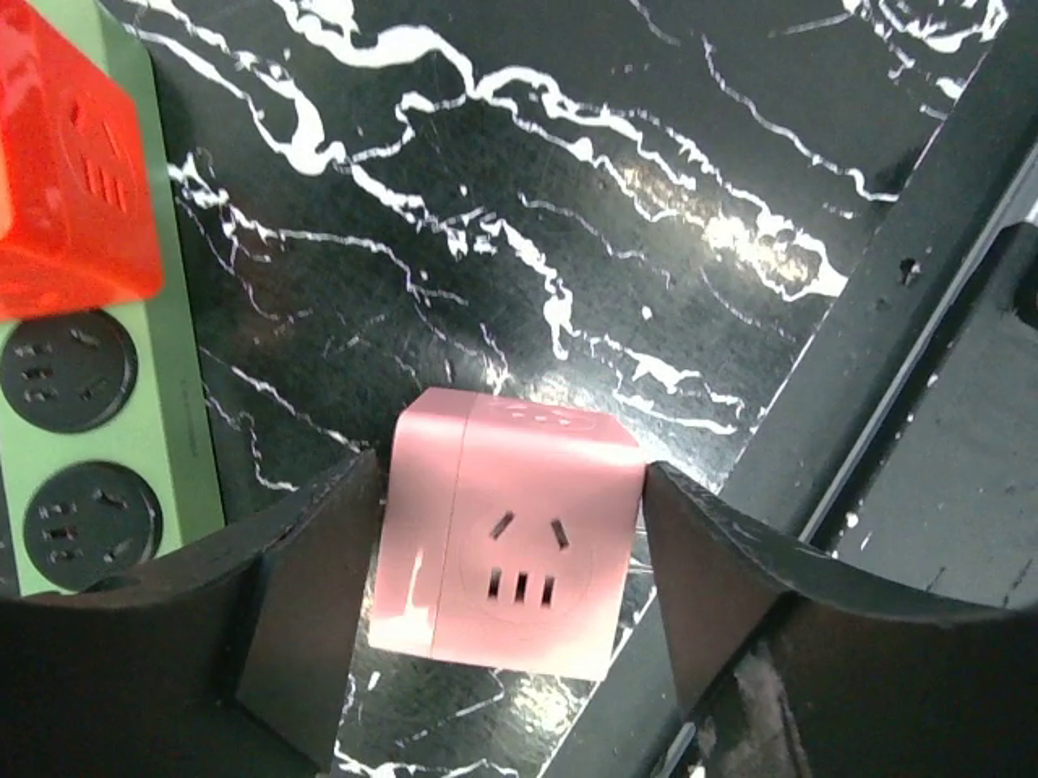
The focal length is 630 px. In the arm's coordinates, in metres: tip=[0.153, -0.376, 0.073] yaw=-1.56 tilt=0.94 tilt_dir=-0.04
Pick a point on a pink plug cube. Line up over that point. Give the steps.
Pink plug cube: at (513, 501)
Where the gripper would land: (513, 476)
Offset right in the image ≈ 0.000 m
Offset up in the image ≈ -0.006 m
Image right, in the arm's axes = (cos(yaw), sin(yaw)) = (cos(-1.56), sin(-1.56)) = (0.011, -1.000)
Image up, in the arm's axes = (-sin(yaw), cos(yaw)) = (1.000, 0.011)
Move = offset right * image right + offset up * image up = 0.000 * (0.011, -1.000) + (-0.006) * (1.000, 0.011) = (-0.006, 0.000) m
Goal = tip + move = (0.153, -0.376) + (-0.006, 0.000) = (0.147, -0.376) m
Distance to move = sqrt((-0.006)^2 + 0.000^2) = 0.006 m
Lined up before the move (within 0.02 m)? 0.006 < 0.02, so yes
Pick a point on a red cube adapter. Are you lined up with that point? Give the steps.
Red cube adapter: at (81, 250)
Where the gripper would land: (513, 476)
Offset right in the image ≈ -0.097 m
Offset up in the image ≈ 0.049 m
Image right, in the arm's axes = (cos(yaw), sin(yaw)) = (cos(-1.56), sin(-1.56)) = (0.011, -1.000)
Image up, in the arm's axes = (-sin(yaw), cos(yaw)) = (1.000, 0.011)
Move = offset right * image right + offset up * image up = -0.097 * (0.011, -1.000) + 0.049 * (1.000, 0.011) = (0.048, 0.098) m
Goal = tip + move = (0.153, -0.376) + (0.048, 0.098) = (0.201, -0.278) m
Distance to move = sqrt(0.048^2 + 0.098^2) = 0.109 m
Lined up (within 0.02 m)? 0.109 >= 0.02, so no
